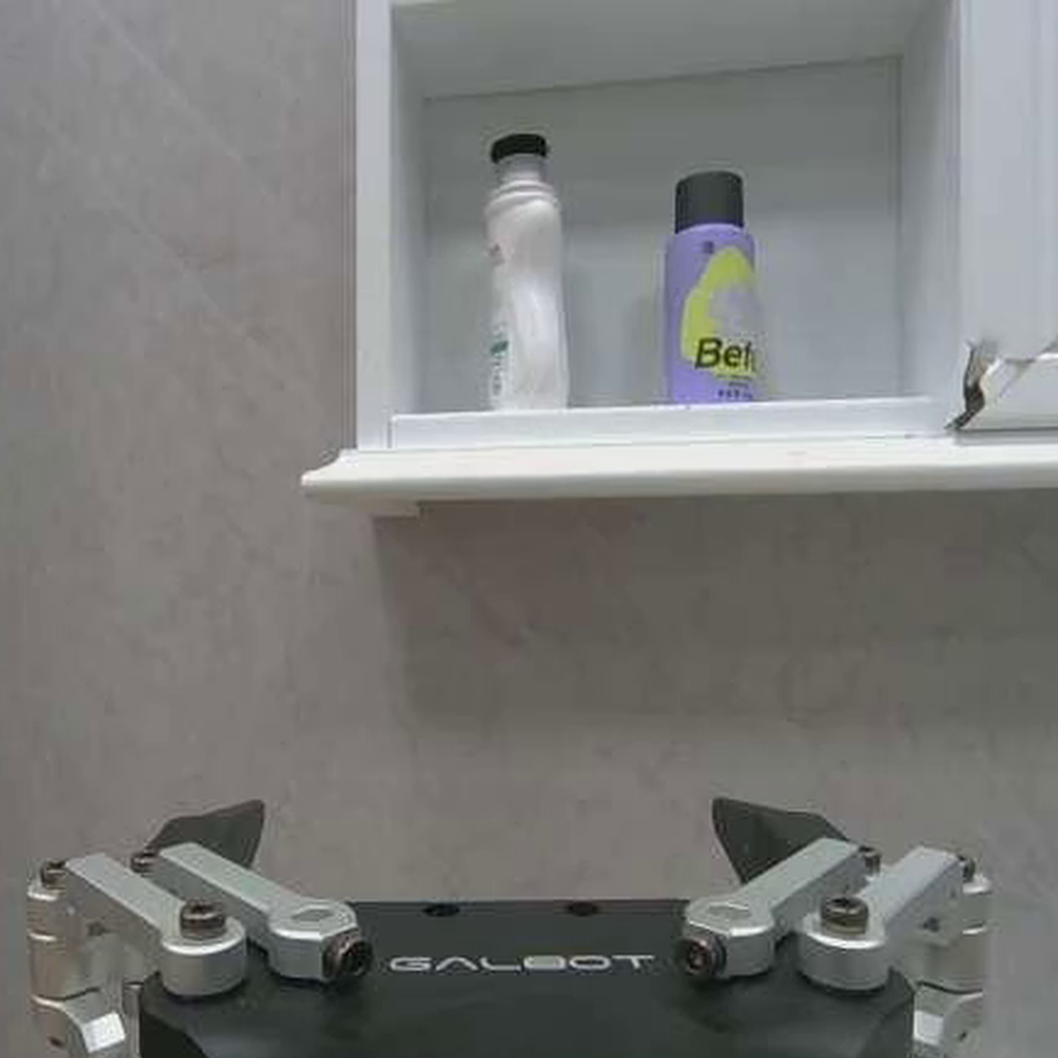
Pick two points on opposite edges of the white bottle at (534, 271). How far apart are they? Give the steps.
Actual size: about 3.6 cm
Edges: (492, 273), (562, 271)
Size in pixels = sqrt((562 - 492)^2 + (273 - 271)^2) = 70 px
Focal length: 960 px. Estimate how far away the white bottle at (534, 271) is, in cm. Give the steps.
Depth = focal length * actual size / size in pixels = 960 * 3.6 / 70 = 49.4 cm
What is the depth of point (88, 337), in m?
0.613
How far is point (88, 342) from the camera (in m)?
0.613
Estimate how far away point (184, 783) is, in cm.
60.2
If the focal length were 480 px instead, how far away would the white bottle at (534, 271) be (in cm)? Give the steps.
Depth = focal length * actual size / size in pixels = 480 * 3.6 / 70 = 24.7 cm
